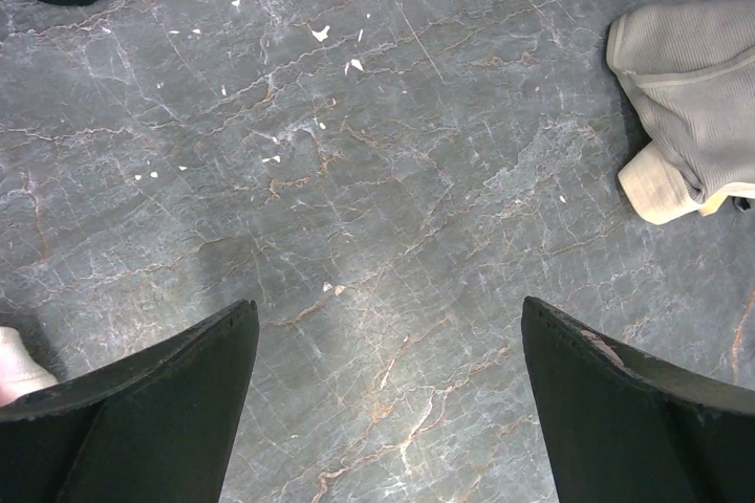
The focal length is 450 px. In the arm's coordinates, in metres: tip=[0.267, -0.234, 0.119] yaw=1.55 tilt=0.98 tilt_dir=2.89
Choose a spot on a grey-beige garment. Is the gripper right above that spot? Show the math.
Grey-beige garment: pixel (721, 62)
Going straight down, the gripper lands at: (326, 298)
Error right in the image ≈ 0.251 m
Error up in the image ≈ 0.151 m
Image right, in the arm's axes = (cos(yaw), sin(yaw)) = (cos(1.55), sin(1.55)) = (0.021, 1.000)
Image up, in the arm's axes = (-sin(yaw), cos(yaw)) = (-1.000, 0.021)
Move = error right × image right + error up × image up = 0.251 × (0.021, 1.000) + 0.151 × (-1.000, 0.021) = (-0.146, 0.254) m
Goal = tip + move = (0.267, -0.234) + (-0.146, 0.254) = (0.121, 0.020) m
Distance to move = √((-0.146)² + 0.254²) = 0.293 m
Lined up (within 0.02 m)? 0.293 ≥ 0.02, so no
